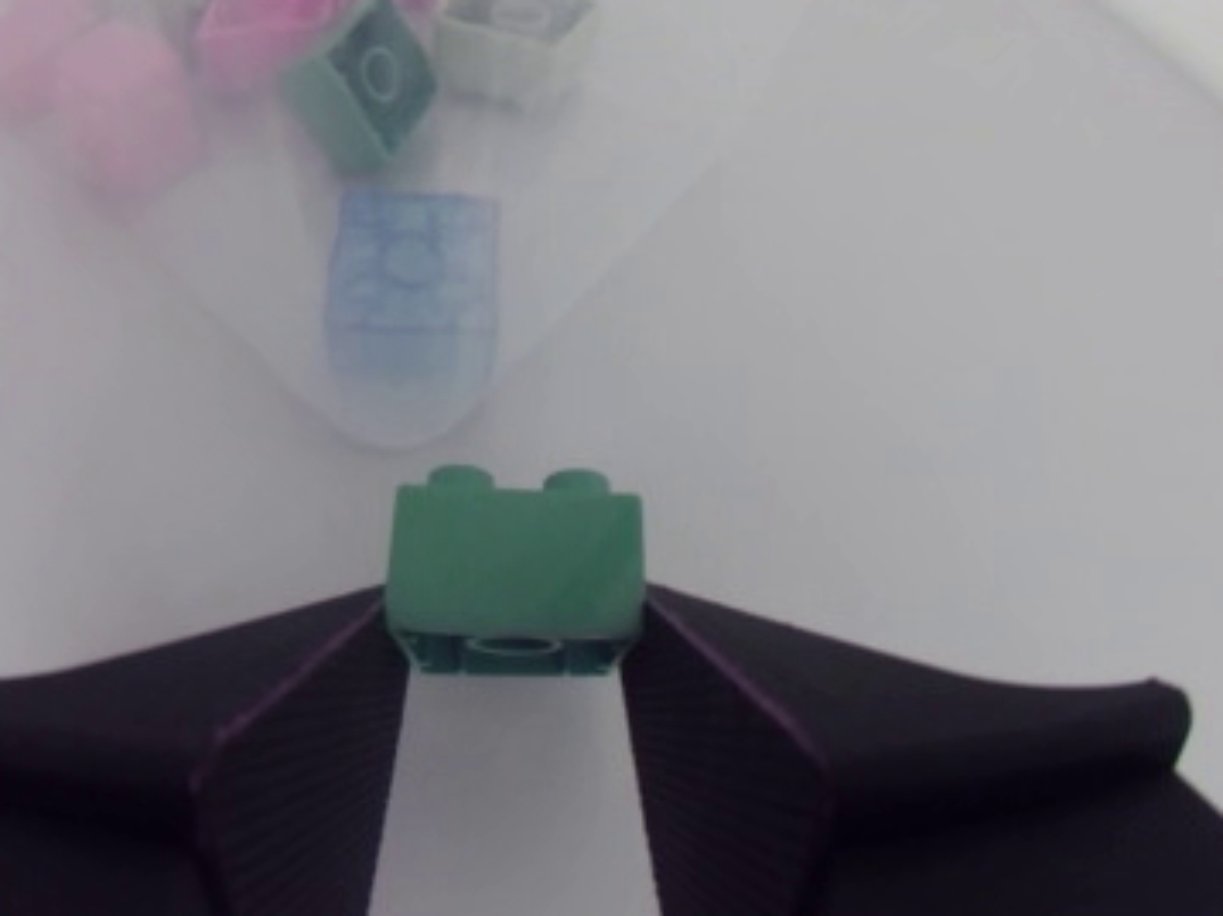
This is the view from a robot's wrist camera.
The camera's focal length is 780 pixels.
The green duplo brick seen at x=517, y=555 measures 3.1cm across.
